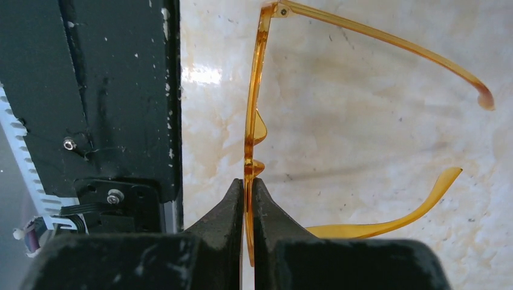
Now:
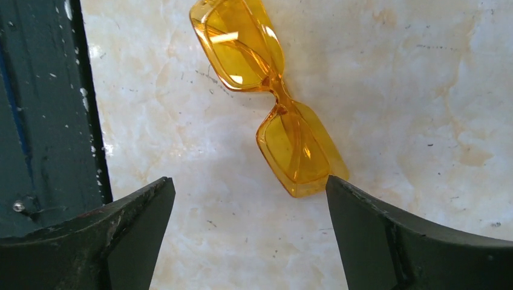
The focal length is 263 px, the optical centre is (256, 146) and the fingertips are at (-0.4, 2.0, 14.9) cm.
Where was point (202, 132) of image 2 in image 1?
[307, 83]
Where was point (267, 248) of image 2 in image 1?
[336, 203]
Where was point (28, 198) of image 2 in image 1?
[81, 136]
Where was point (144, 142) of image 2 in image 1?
[233, 86]
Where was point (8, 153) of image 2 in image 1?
[56, 81]
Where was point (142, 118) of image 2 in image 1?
[237, 58]
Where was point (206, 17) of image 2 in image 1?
out of view
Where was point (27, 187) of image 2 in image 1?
[80, 123]
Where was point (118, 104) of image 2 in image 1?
[209, 36]
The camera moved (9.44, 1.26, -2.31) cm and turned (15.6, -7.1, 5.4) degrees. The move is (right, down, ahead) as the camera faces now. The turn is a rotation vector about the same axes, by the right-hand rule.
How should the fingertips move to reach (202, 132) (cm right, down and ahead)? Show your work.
Same point in image 1: (307, 83)
Lens distortion: small
Without the rotation = (307, 83) rotated by (-15.6, 7.1, -5.4) degrees = (337, 149)
Shift in x = 337 − 202 = 135 px
Pixels from centre = 337 − 256 = 81 px
Depth = (focal length × move right − pixels from centre × move ahead) / shift = (263 × 9.44 − 81 × (-2.31)) / 135 = (2482.72 − (-187.11)) / 135 = 2669.83 / 135 = 19.8 cm
Right of the camera = (x − centre x) × depth / focal length = (202 − 256) × 19.8 / 263 = -4.1 cm
Down from the camera = (y − centre y) × depth / focal length = (132 − 146) × 19.8 / 263 = -1.1 cm
From the fingertips = (right, down, depth) − fingertips = (-4.1, -1.1, 19.8) − (-0.4, 2.0, 14.9) = (-3.7, -3.1, 4.9) cm
Between the fingers? no
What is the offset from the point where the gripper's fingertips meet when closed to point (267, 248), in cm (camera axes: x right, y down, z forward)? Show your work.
Same point in image 1: (336, 203)
Lens distortion: small
Without the rotation = (336, 203) rotated by (-15.6, 7.1, -5.4) degrees = (394, 279)
Shift in x = 394 − 267 = 127 px
Pixels from centre = 394 − 256 = 138 px
Depth = (focal length × move right − pixels from centre × move ahead) / shift = (263 × 9.44 − 138 × (-2.31)) / 127 = (2482.72 − (-318.78)) / 127 = 2801.5 / 127 = 22.1 cm
Right of the camera = (x − centre x) × depth / focal length = (267 − 256) × 22.1 / 263 = 0.9 cm
Down from the camera = (y − centre y) × depth / focal length = (248 − 146) × 22.1 / 263 = 8.6 cm
From the fingertips = (right, down, depth) − fingertips = (0.9, 8.6, 22.1) − (-0.4, 2.0, 14.9) = (1.3, 6.6, 7.2) cm
Between the fingers? no
